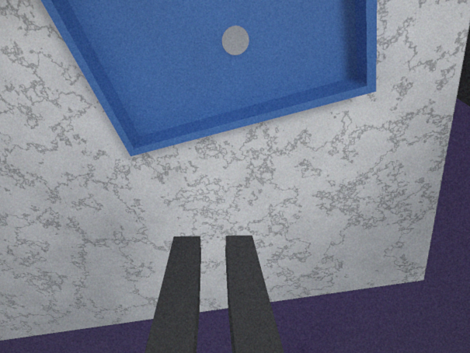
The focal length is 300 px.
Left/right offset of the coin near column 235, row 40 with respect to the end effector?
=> From here, 2.0 centimetres right.
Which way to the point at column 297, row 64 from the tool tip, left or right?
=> Looks like right.
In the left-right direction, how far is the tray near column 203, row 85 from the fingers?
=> Something like 0.7 centimetres left.
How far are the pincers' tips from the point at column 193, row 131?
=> The point at column 193, row 131 is 19.1 centimetres away.
